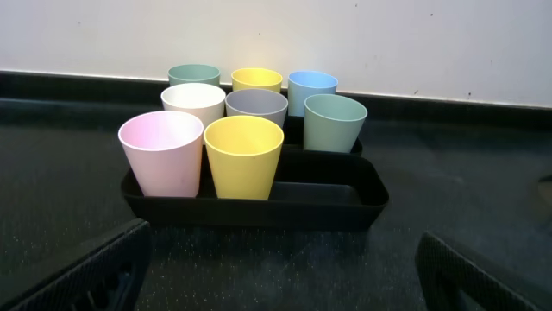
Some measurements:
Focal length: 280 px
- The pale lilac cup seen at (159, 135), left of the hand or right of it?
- Left.
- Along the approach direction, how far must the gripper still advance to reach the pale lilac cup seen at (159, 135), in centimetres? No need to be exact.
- Around 19 centimetres.
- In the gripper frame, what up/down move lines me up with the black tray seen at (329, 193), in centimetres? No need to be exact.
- 12 centimetres down.
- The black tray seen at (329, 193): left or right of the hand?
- Right.
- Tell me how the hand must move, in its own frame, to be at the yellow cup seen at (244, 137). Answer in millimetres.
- 40 millimetres to the left / 41 millimetres down / 201 millimetres forward.
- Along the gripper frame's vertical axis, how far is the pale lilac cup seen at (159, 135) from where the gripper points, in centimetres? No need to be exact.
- 4 centimetres down.
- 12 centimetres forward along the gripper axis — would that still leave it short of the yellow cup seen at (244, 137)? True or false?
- True.
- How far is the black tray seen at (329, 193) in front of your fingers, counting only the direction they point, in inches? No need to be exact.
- Around 8 inches.
